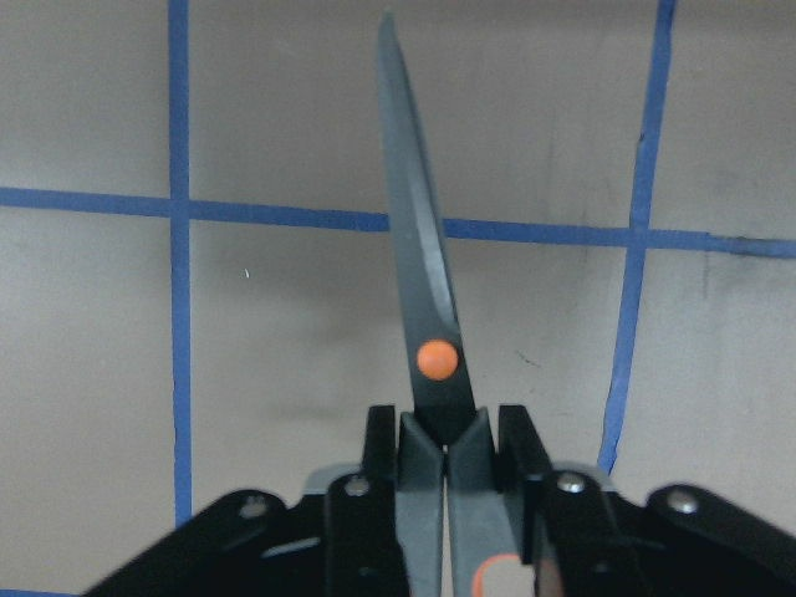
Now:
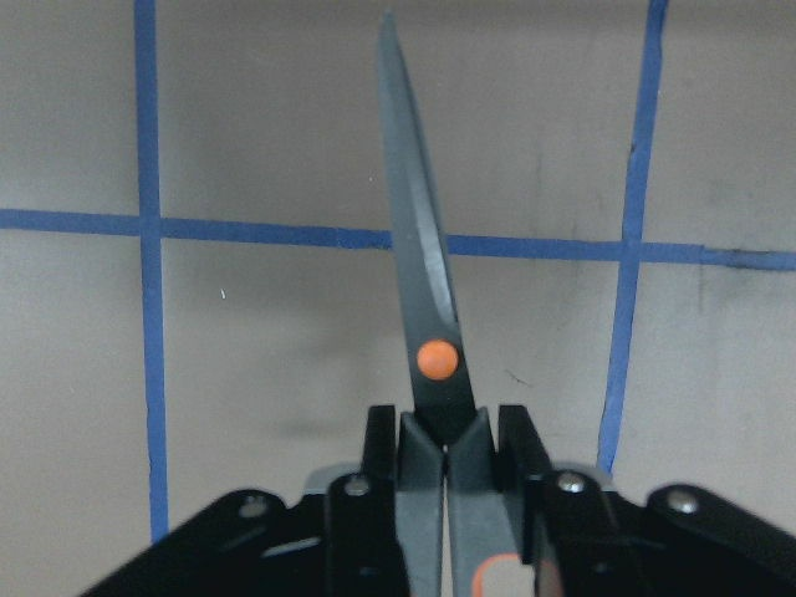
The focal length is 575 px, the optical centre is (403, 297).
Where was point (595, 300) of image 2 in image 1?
[602, 284]
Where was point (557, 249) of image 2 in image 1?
[567, 235]
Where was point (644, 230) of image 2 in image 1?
[652, 217]
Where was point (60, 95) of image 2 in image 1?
[96, 83]
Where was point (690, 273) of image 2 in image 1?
[696, 259]
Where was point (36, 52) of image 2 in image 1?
[75, 43]
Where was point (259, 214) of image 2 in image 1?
[282, 198]
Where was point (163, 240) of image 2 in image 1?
[192, 222]
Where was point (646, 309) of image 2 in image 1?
[651, 293]
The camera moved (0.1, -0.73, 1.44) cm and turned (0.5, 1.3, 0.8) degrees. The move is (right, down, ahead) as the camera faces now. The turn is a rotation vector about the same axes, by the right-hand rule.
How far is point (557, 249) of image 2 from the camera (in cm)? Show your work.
In image 1: (567, 235)
Lens distortion: small
Without the rotation = (567, 235) rotated by (-0.5, -1.3, -0.8) degrees = (552, 238)
Parallax in y = 238 - 249 = -11 px
Pixels from centre = 238 - 297 = -59 px
Depth = (focal length · move down - pixels from centre · move ahead) / parallax = (575 · (-0.73) - (-59) · 1.44) / (-11) = (-419.75 - (-84.96)) / (-11) = -334.79 / (-11) = 30.4 cm
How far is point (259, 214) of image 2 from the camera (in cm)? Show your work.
In image 1: (282, 198)
Lens distortion: small
Without the rotation = (282, 198) rotated by (-0.5, -1.3, -0.8) degrees = (267, 204)
Parallax in y = 204 - 214 = -10 px
Pixels from centre = 204 - 297 = -93 px
Depth = (focal length · move down - pixels from centre · move ahead) / parallax = (575 · (-0.73) - (-93) · 1.44) / (-10) = (-419.75 - (-133.92)) / (-10) = -285.83 / (-10) = 28.6 cm
